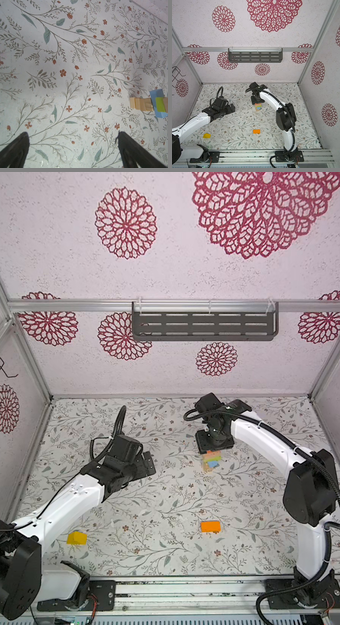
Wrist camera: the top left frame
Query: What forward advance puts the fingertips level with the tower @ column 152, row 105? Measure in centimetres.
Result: 12.2
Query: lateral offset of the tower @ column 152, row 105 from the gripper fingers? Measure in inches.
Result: 7.6 right
